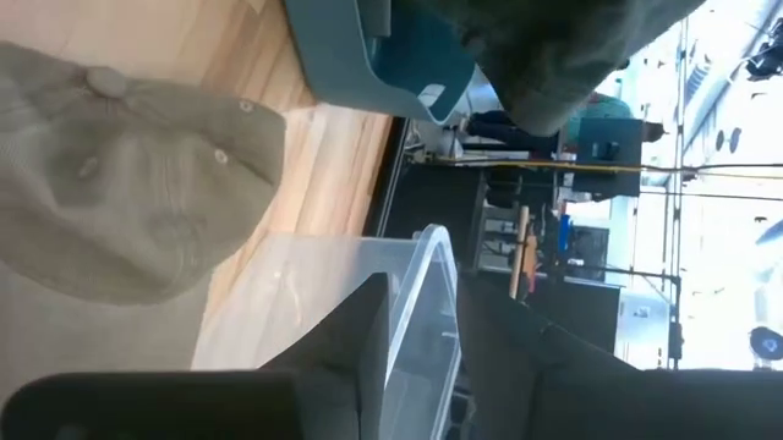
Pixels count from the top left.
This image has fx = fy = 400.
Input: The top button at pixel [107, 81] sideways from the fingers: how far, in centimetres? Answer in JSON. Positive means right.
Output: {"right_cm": -14.8}
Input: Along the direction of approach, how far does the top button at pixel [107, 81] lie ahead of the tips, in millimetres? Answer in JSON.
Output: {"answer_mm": 108}
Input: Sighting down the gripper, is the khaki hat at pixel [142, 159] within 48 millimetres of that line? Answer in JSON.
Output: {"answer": false}
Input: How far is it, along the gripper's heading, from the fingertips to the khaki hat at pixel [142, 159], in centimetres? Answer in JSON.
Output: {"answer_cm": 7.1}
